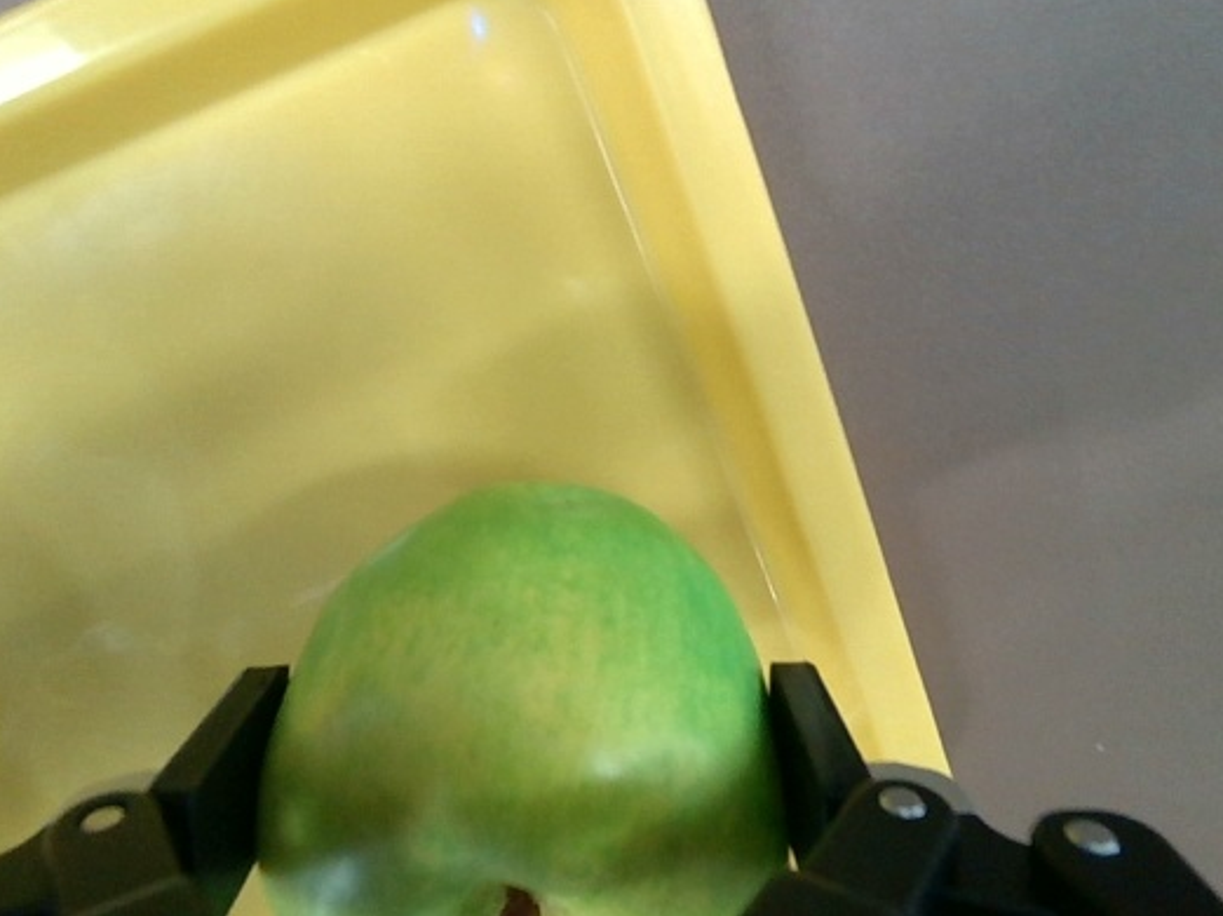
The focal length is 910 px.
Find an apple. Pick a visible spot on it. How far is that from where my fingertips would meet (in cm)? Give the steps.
Where the fingertips would meet: at (530, 689), depth ~ 16.4 cm
Apple: at (526, 705), depth ~ 11.8 cm
Forward = object depth - fingertip depth = 11.8 - 16.4 = -4.6 cm
Right of the fingertips ~ 0.3 cm
Down from the fingertips ~ -1.4 cm
Total distance = sqrt(forward**2 + right**2 + down**2) = sqrt((-4.6)**2 + 0.3**2 + (-1.4)**2) = 4.8 cm
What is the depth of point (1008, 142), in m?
0.193
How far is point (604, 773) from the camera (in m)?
0.115
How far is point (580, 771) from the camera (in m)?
0.115
